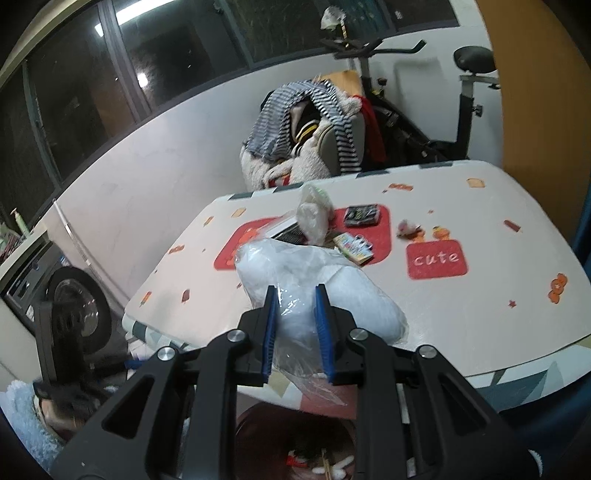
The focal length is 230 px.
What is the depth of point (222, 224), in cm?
65.3
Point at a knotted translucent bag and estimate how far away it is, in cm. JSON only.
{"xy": [314, 218], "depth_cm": 36.3}
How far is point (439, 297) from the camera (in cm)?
24.6
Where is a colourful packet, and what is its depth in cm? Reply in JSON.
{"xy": [353, 248], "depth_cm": 37.0}
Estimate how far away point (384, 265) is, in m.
0.328
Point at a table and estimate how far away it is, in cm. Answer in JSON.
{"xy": [462, 314], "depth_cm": 21.2}
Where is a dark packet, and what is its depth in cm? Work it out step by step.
Pixel: (362, 215)
Endpoints: (343, 217), (380, 214)
Apparent span = √((380 − 343)² + (217 − 214)²) = 37 px
Physical span ≈ 7.2 cm
Distance from the camera = focal length × physical span / apparent span = 230 × 7.2 / 37 = 44.8 cm
